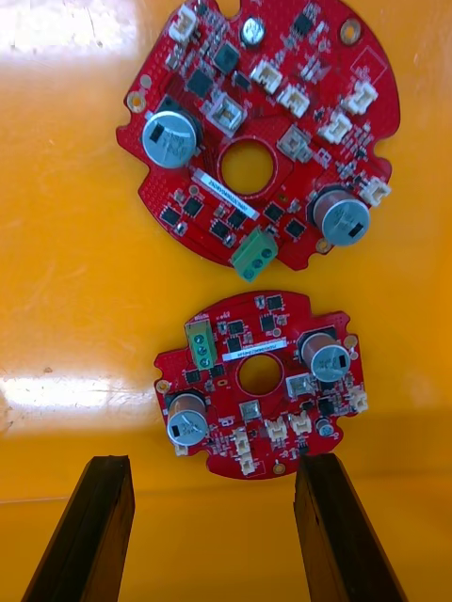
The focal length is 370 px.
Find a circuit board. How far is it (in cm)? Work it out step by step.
Position in the image: (204, 393)
Edge pixels: (162, 411), (359, 358)
Size in the image = sqrt((359 - 162)^2 + (411 - 358)^2) = 204 px
Real size ≈ 9.1 cm
Distance from the camera = focal length * real size / size in the image = 370 * 9.1 / 204 = 16.5 cm
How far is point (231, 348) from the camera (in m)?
0.158
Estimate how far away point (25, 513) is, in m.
0.180
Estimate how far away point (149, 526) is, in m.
0.179
